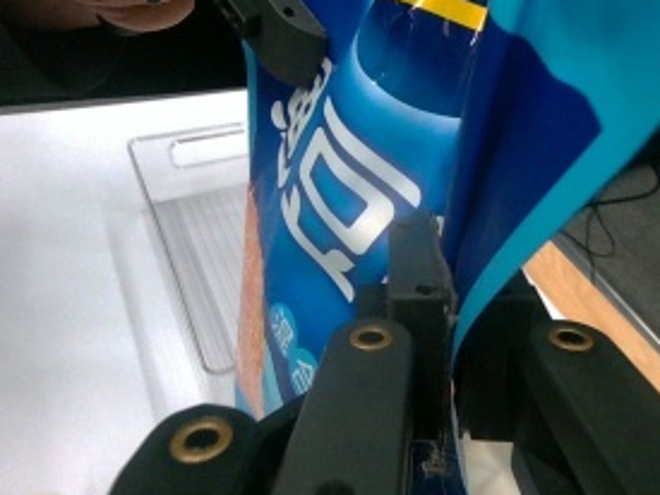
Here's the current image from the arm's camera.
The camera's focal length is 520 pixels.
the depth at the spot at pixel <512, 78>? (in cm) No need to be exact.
Around 6 cm.
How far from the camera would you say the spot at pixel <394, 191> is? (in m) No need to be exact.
I'd estimate 0.11 m.
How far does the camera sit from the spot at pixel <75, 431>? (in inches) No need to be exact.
15 in from the camera.
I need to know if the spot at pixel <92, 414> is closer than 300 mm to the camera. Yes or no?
no
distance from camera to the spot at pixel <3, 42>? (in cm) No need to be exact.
It's about 23 cm away.
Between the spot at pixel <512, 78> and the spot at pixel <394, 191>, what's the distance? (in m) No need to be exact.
Around 0.05 m, point to point.
